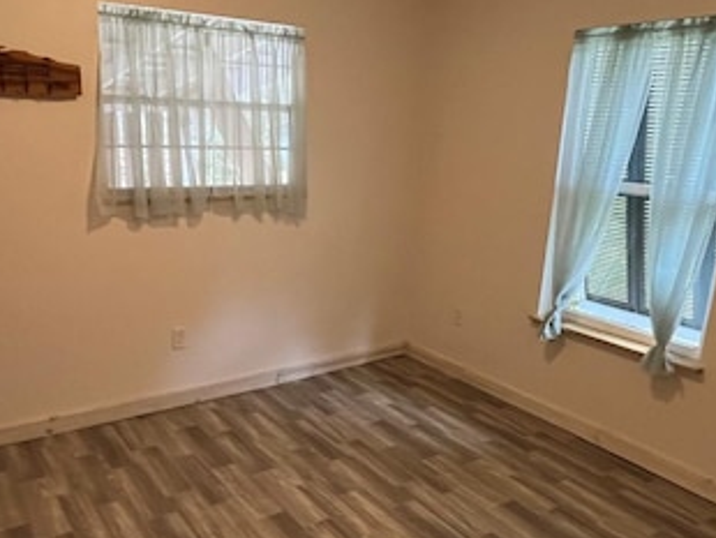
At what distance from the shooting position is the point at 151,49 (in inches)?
112

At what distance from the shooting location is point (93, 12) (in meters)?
2.71

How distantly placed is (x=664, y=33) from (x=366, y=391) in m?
2.30

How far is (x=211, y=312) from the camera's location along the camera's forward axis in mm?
3329

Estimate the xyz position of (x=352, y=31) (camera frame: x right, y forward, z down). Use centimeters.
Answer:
(-5, 354, -131)

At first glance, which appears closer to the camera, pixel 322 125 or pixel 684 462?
pixel 684 462

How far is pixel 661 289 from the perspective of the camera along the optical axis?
2.80 metres

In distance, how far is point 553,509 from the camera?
2555 millimetres

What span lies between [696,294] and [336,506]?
1829 millimetres

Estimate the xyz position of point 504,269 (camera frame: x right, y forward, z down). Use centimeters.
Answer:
(82, 357, 1)

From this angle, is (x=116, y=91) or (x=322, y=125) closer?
(x=116, y=91)

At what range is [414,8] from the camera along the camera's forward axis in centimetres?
377

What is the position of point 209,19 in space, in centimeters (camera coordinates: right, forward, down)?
(-72, 302, -118)

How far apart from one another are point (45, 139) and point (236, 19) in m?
1.09

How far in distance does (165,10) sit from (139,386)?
1.83 meters

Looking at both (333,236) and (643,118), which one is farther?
(333,236)

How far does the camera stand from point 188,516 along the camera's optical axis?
7.70ft

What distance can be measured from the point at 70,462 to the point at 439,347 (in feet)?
7.57

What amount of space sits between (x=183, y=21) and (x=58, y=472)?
2112 millimetres

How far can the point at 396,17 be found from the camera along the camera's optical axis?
3.70 metres

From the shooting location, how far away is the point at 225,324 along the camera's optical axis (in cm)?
340
